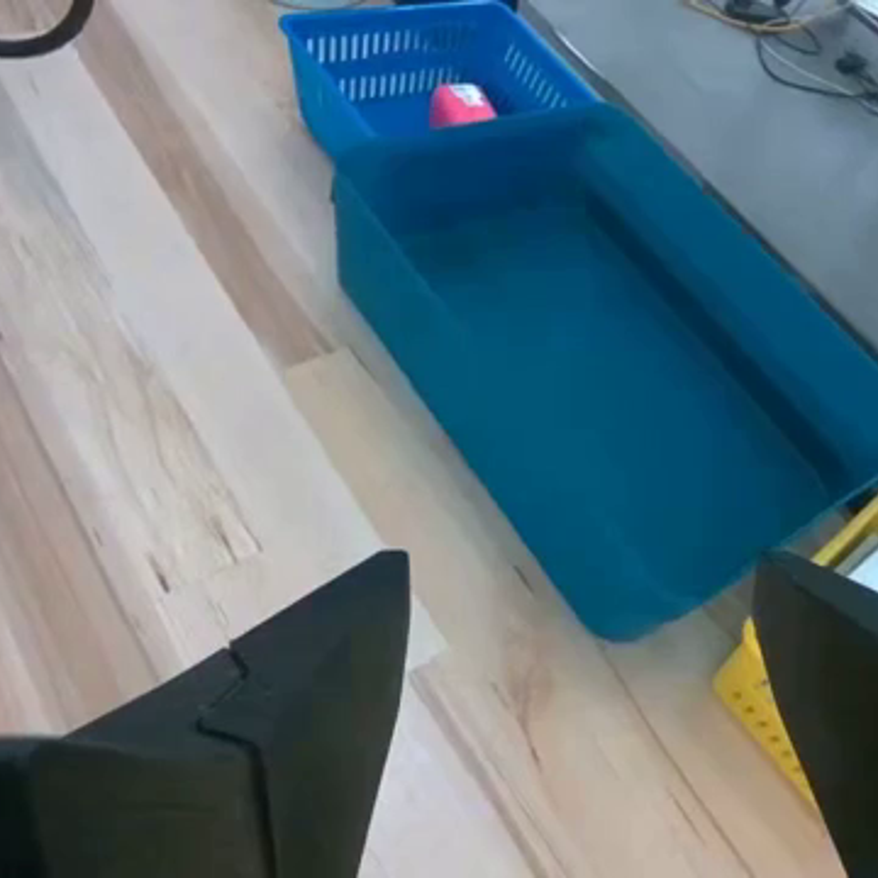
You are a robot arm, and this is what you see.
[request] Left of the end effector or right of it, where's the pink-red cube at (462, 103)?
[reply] Left
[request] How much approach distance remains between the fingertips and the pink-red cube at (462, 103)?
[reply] 398 millimeters
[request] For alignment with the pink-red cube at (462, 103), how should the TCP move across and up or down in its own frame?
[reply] Left by 39 millimeters, up by 78 millimeters
